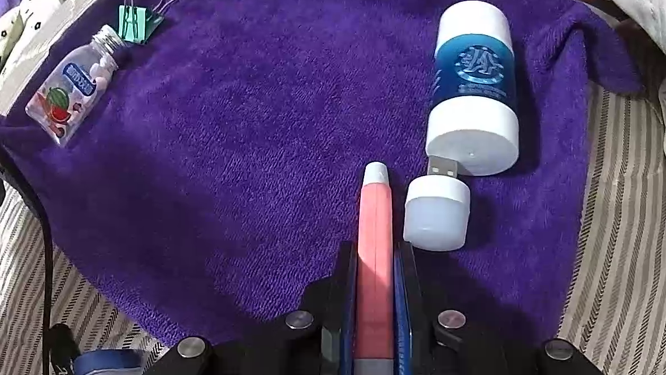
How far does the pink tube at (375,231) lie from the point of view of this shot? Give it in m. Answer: 0.119 m
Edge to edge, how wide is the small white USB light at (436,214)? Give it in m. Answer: 0.022 m
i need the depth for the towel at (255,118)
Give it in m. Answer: 0.161 m
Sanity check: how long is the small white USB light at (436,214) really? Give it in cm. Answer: 3.4 cm
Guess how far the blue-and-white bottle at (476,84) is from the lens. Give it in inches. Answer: 4.8 in
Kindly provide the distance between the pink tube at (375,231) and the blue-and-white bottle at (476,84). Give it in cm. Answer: 6.4 cm
